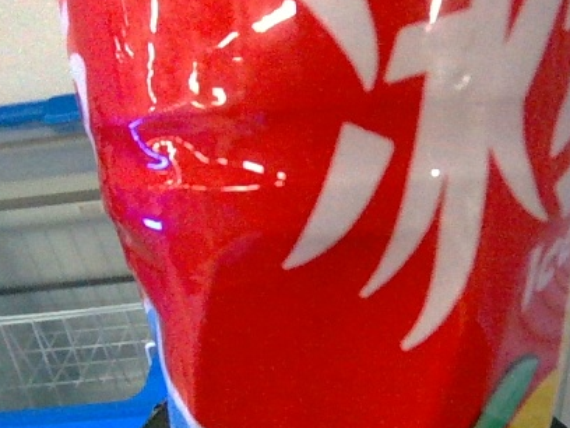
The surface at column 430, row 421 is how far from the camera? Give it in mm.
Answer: 63 mm
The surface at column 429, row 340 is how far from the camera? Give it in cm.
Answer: 6.1 cm
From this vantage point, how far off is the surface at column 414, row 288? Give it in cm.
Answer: 6.0 cm
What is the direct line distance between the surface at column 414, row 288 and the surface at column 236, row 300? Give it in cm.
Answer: 1.9 cm
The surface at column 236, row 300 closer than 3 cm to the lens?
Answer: no
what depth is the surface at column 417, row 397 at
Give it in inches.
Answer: 2.5 in
